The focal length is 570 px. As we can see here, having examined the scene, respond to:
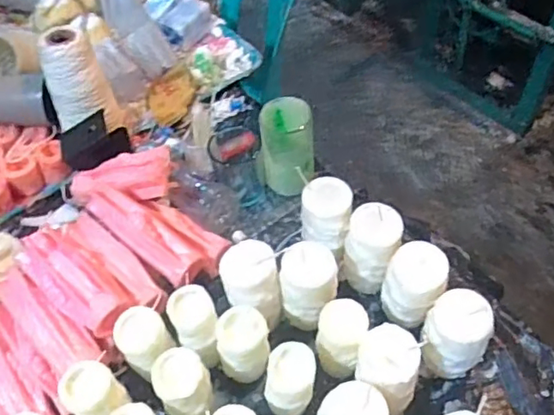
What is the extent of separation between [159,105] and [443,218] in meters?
0.982

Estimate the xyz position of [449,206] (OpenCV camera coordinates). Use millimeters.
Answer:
(493, -4, 1632)

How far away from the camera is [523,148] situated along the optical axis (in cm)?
170.2

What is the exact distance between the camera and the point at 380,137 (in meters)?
1.758

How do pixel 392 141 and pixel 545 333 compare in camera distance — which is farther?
pixel 392 141

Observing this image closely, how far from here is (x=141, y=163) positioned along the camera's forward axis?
29.18 inches

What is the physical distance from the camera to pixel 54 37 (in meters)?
0.766

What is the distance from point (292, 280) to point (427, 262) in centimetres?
14.6

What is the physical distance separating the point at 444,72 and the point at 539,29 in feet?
1.420

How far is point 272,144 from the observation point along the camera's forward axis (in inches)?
29.67

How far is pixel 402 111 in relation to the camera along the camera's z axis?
1.864 m

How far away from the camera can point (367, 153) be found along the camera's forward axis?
5.657 ft

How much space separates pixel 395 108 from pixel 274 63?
79.8 cm

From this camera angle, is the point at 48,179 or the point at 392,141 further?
the point at 392,141

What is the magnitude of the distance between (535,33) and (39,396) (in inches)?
56.01

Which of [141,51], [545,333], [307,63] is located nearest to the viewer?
[141,51]

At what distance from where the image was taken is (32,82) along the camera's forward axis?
85.8 centimetres

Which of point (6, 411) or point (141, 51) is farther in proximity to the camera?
point (141, 51)

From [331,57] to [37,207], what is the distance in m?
1.331

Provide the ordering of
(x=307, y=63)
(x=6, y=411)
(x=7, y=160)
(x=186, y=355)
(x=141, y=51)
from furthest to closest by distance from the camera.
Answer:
(x=307, y=63), (x=141, y=51), (x=7, y=160), (x=6, y=411), (x=186, y=355)

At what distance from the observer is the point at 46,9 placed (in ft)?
3.173

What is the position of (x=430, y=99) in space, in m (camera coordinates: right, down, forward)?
(0.503, -0.356, 1.880)

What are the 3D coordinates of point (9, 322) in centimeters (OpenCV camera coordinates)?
(-30.1, 13.0, 64.5)
